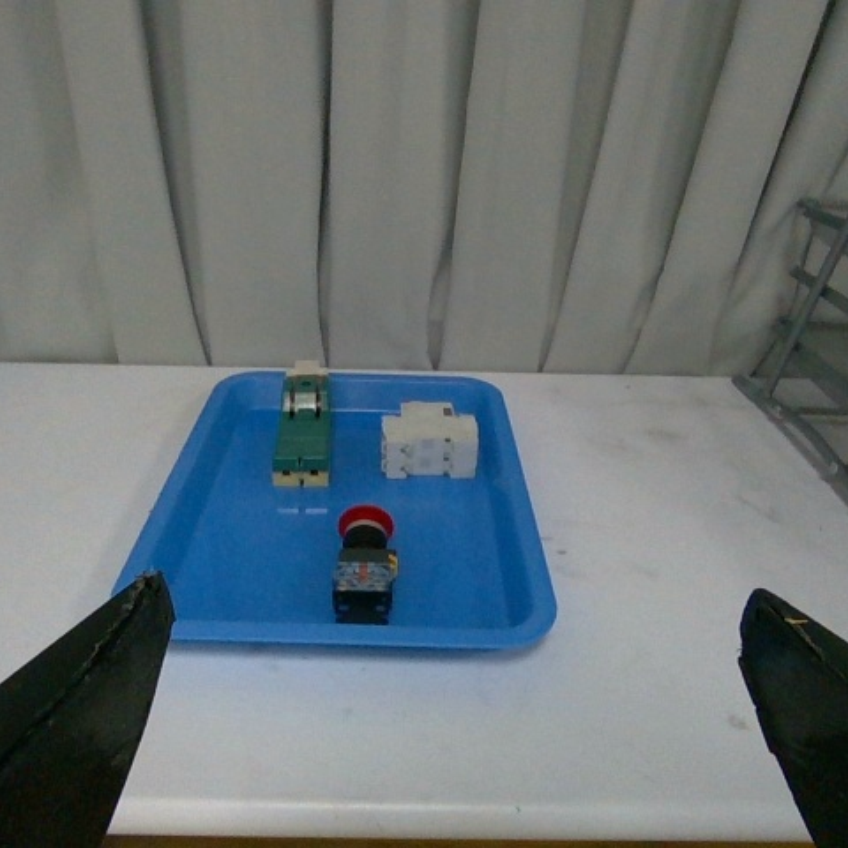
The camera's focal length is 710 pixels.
In the left-right direction, the blue tray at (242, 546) is displaced from the claw by 10.7cm to the left.
To be level with the blue tray, the gripper must still advance 31.9cm.
